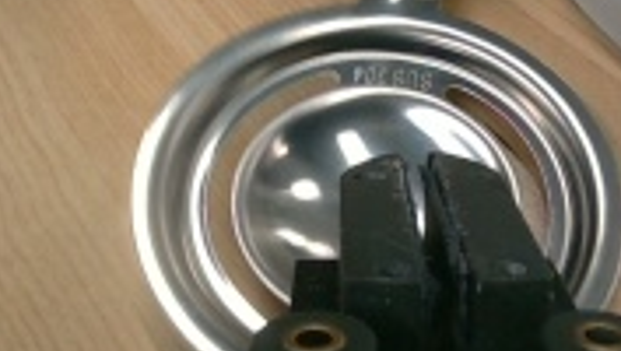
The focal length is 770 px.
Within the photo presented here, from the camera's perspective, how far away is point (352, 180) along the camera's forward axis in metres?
0.094

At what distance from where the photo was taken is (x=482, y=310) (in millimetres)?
73

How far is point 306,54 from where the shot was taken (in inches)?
4.69

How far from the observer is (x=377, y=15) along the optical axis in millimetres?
120

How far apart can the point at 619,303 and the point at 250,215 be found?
5.3 cm

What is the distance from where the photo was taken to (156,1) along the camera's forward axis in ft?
0.566

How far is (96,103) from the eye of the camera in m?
0.159

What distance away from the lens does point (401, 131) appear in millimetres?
111

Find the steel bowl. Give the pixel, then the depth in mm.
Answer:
(226, 180), 111 mm

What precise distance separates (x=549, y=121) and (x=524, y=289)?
0.040m

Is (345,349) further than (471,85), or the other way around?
(471,85)

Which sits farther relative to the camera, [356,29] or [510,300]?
[356,29]

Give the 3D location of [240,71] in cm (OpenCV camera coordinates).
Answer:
(-1.0, -1.6, 11.7)

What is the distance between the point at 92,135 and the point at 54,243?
0.96 inches

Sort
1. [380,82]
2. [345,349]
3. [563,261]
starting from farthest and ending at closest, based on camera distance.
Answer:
1. [380,82]
2. [563,261]
3. [345,349]

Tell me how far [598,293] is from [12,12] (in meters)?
0.147

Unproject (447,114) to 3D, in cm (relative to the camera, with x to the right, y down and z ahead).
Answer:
(2.0, -0.9, 11.1)

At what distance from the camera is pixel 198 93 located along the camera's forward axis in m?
0.116
